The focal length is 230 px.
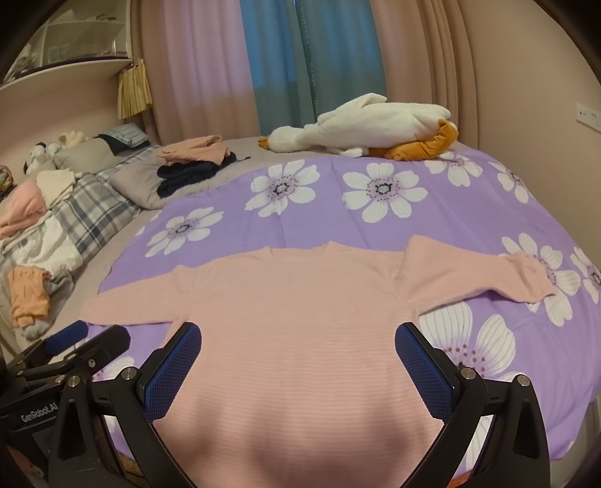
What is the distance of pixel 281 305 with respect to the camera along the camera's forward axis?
1.108 feet

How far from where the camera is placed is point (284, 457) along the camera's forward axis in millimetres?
166

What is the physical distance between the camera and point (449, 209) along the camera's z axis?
466 millimetres

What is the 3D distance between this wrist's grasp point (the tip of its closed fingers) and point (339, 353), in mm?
160

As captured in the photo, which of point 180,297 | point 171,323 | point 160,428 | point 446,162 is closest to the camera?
point 160,428

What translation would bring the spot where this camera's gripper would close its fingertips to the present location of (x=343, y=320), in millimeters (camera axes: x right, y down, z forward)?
(56, 47, 170)

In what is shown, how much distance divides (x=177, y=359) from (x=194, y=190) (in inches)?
32.60

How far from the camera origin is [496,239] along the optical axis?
376 millimetres

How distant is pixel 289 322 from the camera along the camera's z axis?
311 millimetres

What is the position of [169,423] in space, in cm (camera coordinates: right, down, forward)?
(-16.1, 20.4, 19.6)

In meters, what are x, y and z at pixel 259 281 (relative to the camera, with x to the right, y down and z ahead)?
(-0.069, 0.041, 0.388)

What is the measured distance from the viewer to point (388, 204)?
20.47 inches

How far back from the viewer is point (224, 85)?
1137 mm

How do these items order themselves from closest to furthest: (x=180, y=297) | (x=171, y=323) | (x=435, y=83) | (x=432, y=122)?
1. (x=171, y=323)
2. (x=180, y=297)
3. (x=432, y=122)
4. (x=435, y=83)

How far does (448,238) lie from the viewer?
39.9 cm

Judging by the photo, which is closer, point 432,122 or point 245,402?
point 245,402

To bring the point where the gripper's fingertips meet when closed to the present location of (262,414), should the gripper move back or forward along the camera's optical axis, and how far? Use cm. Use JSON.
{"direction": "forward", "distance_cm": 7.8}

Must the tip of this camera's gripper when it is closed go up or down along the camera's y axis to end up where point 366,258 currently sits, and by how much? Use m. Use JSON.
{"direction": "up", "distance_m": 0.035}

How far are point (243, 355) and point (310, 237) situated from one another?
28.5 cm

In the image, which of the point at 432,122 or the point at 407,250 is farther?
the point at 432,122

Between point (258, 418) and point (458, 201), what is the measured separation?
628mm

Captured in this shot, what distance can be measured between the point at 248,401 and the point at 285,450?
0.237 feet

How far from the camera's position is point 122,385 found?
0.05m

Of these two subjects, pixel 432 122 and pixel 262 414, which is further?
pixel 432 122

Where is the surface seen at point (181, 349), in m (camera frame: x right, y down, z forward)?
(-0.051, 0.039, 0.085)

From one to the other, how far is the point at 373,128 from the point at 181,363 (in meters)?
0.76

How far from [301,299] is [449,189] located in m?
0.52
